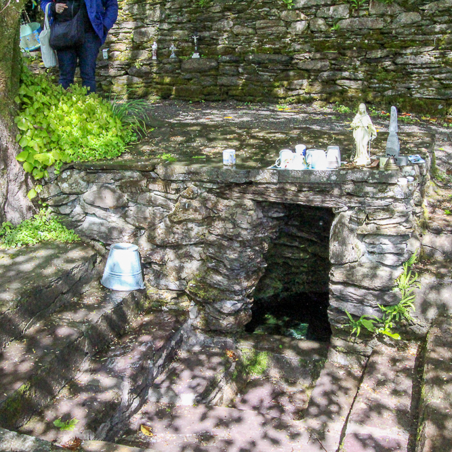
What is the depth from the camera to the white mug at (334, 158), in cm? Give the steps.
Edges: (332, 145), (334, 168)
True size across the view ≈ 19.4 cm
Size in pixels = √((334 − 332)² + (168 − 145)²) = 23 px
Focal length ≈ 500 px
Depth = focal length × true size / size in pixels = 500 × 19.4 / 23 = 421.7 cm
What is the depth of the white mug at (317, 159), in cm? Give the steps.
Edges: (305, 158), (326, 158)
True size across the view ≈ 17.0 cm
Size in pixels = 326 − 305 = 21 px
Depth = focal length × true size / size in pixels = 500 × 17.0 / 21 = 404.8 cm
